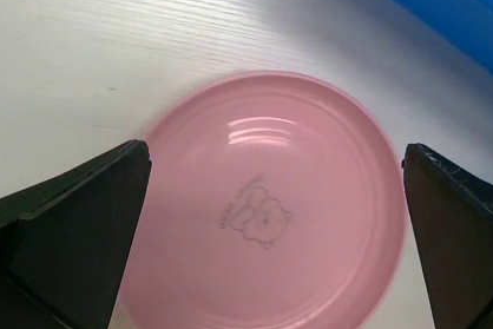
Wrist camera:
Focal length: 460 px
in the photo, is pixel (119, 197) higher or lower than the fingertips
lower

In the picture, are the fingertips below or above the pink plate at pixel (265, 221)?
above

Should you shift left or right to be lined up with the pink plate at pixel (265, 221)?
left

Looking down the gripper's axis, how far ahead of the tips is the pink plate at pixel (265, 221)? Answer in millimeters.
56 mm

